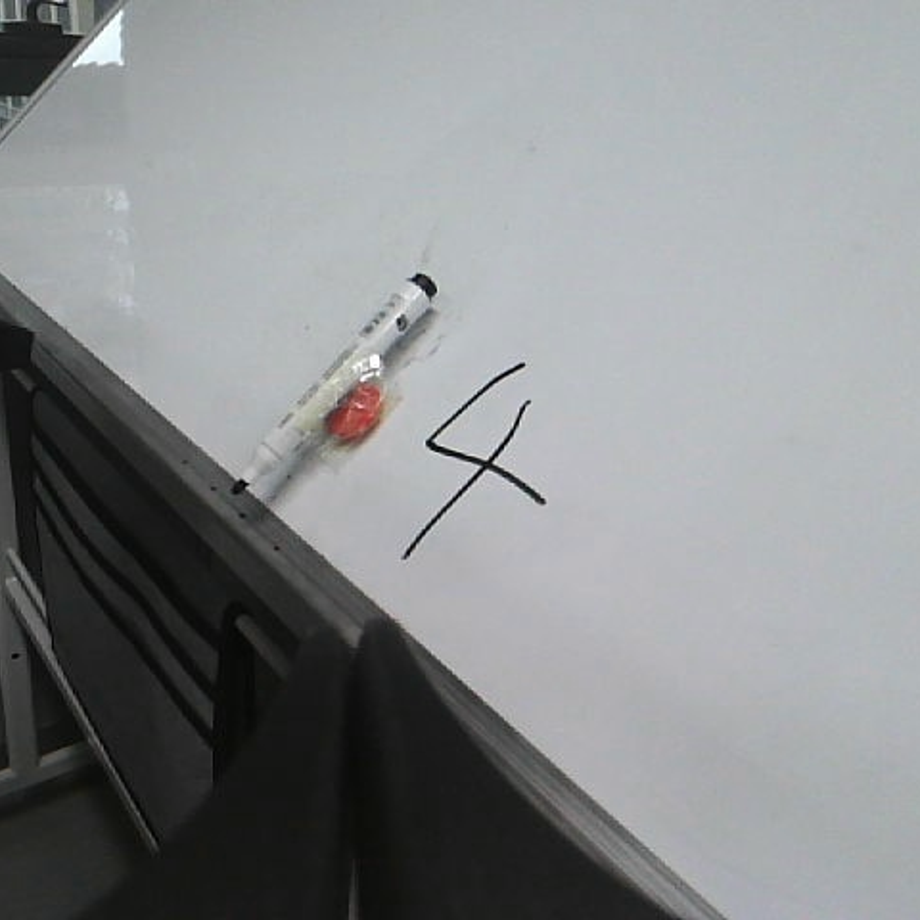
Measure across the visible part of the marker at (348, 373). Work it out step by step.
Physical size ≈ 12.4 cm
Edge pixels: (251, 484), (431, 280)
Apparent size = √((431 − 251)² + (484 − 280)²) = 272 px
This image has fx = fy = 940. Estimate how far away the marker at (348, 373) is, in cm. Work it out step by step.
Distance from the camera = focal length × physical size / apparent size = 940 × 12.4 / 272 = 42.9 cm
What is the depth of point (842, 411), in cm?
30.2
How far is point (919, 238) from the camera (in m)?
0.318
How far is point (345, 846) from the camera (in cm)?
8.0
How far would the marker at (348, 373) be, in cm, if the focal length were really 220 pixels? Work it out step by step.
Distance from the camera = focal length × physical size / apparent size = 220 × 12.4 / 272 = 10.0 cm
